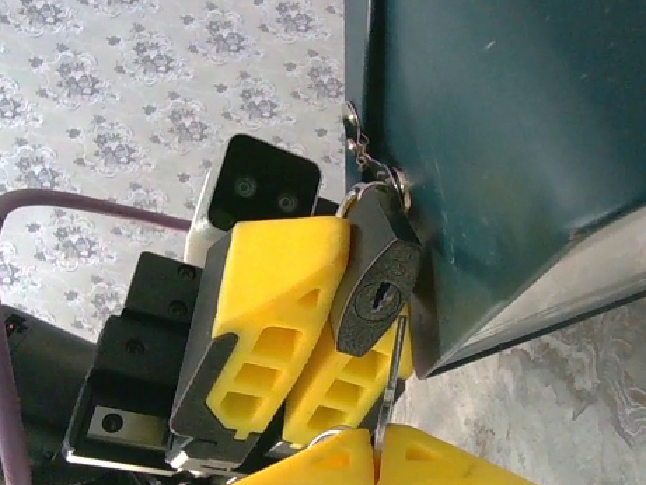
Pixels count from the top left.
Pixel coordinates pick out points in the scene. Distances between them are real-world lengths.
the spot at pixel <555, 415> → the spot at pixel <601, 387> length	0.034 meters
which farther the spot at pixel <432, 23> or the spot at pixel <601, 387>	The spot at pixel <601, 387>
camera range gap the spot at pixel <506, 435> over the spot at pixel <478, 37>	0.227 meters
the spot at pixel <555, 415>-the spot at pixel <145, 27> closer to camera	The spot at pixel <555, 415>
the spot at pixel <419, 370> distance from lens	0.148 meters
